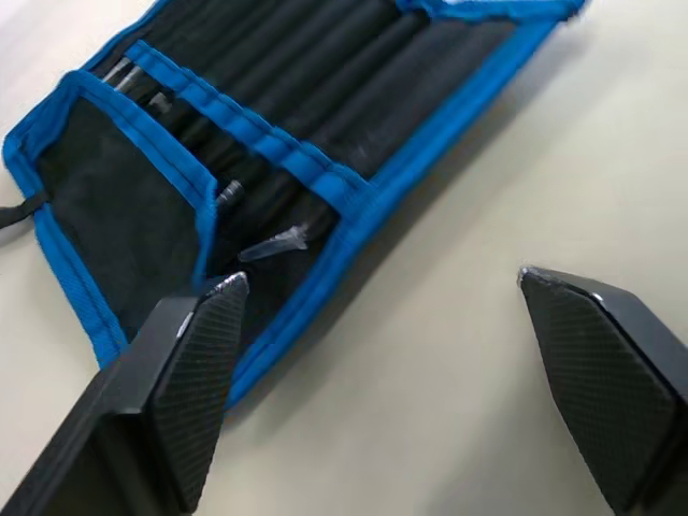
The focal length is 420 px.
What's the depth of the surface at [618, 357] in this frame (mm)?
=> About 65 mm.
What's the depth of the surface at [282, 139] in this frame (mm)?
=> About 136 mm.
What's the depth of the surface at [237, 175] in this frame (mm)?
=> About 137 mm.
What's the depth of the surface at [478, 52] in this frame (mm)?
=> About 122 mm.
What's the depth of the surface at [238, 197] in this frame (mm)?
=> About 131 mm.
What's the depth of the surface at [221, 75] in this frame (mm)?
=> About 169 mm.
